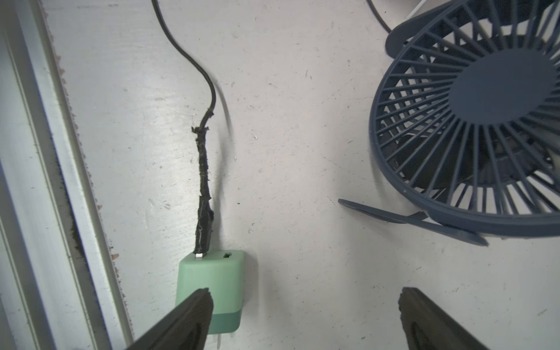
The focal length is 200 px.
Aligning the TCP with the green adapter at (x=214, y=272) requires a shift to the left.
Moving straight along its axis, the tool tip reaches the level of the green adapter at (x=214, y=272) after 2.6 centimetres.
